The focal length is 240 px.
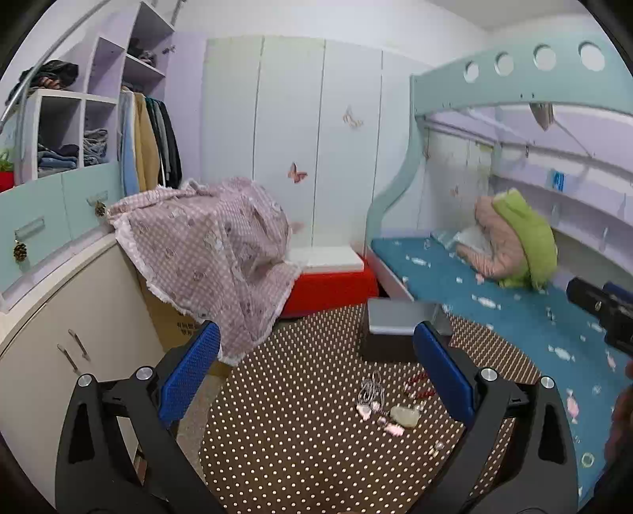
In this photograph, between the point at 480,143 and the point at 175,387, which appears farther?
the point at 480,143

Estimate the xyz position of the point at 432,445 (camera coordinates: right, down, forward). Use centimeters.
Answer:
(14.9, 24.6, 21.2)

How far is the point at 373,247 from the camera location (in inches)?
63.60

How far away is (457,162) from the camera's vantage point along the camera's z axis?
156.5 cm

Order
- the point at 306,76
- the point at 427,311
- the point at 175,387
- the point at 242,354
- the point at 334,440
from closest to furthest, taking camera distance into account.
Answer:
the point at 175,387
the point at 334,440
the point at 427,311
the point at 242,354
the point at 306,76

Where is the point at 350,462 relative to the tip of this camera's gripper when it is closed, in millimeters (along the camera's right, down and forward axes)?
(39, 209, 74)

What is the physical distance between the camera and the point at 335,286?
1410 mm

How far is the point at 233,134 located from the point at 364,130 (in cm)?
82.9

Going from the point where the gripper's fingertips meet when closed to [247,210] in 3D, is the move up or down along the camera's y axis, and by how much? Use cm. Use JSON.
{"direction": "up", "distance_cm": 23.2}

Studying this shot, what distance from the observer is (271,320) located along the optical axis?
1.15m

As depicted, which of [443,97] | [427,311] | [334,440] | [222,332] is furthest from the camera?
[443,97]

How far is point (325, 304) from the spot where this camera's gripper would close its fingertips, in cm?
134.7

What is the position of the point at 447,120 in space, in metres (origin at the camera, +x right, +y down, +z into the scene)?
(0.952, -0.977, 1.383)

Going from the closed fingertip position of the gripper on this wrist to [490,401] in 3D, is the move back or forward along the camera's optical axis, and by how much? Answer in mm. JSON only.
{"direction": "back", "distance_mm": 82}

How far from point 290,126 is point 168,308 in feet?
4.00

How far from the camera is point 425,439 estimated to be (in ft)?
0.73

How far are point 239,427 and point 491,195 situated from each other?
229.5 cm

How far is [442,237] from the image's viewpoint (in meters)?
1.67

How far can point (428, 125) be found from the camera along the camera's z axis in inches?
55.43

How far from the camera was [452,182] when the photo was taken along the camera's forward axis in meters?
1.62

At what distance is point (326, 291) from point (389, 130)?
3.730ft

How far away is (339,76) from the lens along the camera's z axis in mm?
1243

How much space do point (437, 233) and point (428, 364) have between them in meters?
1.88

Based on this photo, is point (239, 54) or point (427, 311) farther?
point (239, 54)

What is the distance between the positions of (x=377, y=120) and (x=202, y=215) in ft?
4.15

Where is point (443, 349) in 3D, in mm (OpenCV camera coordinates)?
(51, 38, 82)
